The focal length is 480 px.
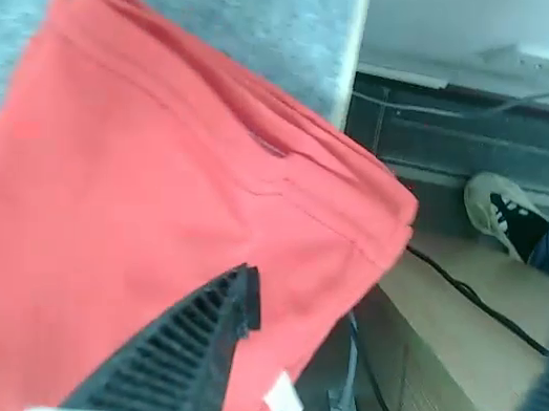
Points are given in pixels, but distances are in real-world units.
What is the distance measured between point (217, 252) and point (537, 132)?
1.04 meters

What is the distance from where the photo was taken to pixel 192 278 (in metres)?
0.19

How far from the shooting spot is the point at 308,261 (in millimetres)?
175

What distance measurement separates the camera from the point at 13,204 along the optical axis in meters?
0.19

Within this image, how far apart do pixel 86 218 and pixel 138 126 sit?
0.139 feet

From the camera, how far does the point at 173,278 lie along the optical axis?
7.50 inches

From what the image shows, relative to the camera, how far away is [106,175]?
0.18m

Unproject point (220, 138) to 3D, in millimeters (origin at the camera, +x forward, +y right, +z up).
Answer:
(173, -19, 24)

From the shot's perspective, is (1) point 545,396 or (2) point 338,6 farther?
(2) point 338,6

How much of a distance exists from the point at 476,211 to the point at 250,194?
3.081 feet

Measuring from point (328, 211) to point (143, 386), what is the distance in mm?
97

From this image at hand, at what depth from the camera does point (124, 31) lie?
0.550ft

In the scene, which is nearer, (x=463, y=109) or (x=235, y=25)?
(x=235, y=25)

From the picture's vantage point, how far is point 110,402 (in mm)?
83

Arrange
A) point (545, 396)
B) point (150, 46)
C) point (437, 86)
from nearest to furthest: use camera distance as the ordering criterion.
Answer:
point (545, 396)
point (150, 46)
point (437, 86)

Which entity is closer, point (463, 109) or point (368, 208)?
point (368, 208)

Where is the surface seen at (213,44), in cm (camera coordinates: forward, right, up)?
(17.9, -2.3, 6.1)

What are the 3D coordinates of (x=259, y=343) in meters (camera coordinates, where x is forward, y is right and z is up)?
(0.188, -0.006, -0.054)

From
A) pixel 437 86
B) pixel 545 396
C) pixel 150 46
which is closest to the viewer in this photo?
pixel 545 396

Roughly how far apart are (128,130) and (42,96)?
33mm

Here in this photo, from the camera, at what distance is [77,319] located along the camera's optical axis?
199 millimetres

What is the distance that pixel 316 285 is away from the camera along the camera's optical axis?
0.18 metres

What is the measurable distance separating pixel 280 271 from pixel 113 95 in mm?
89
